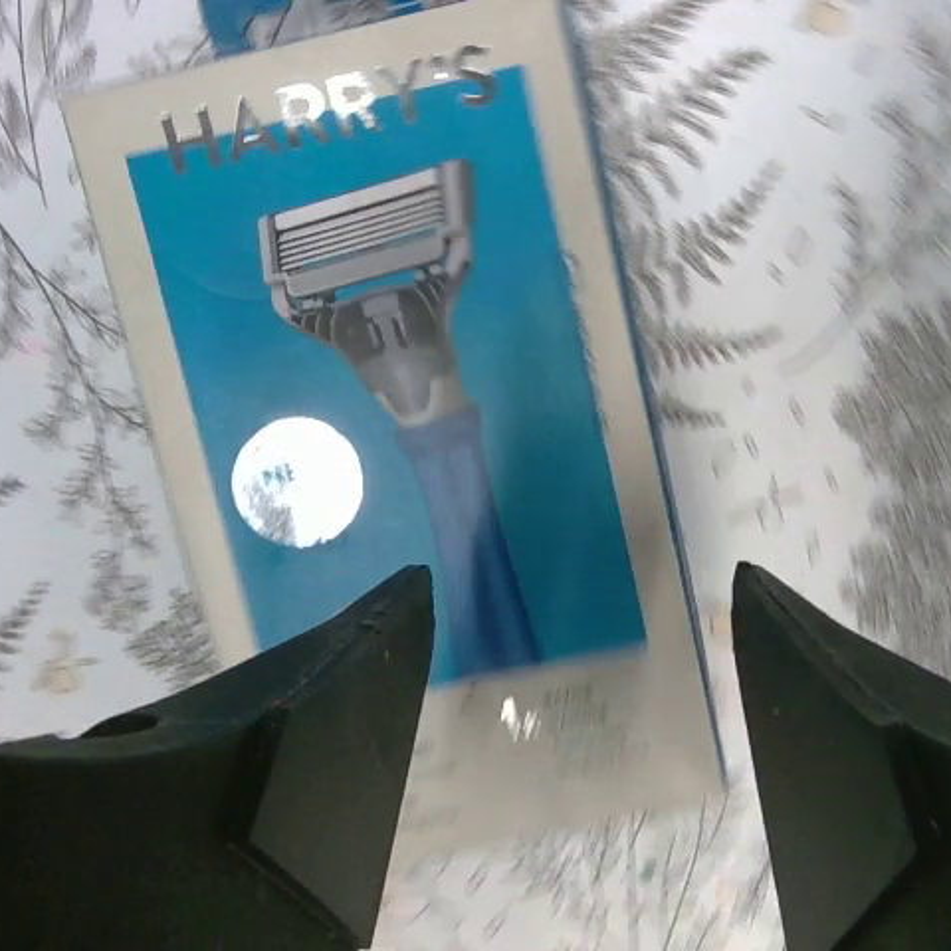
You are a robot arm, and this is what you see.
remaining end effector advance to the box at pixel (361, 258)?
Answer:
67 millimeters
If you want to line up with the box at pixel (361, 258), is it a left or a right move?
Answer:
Left
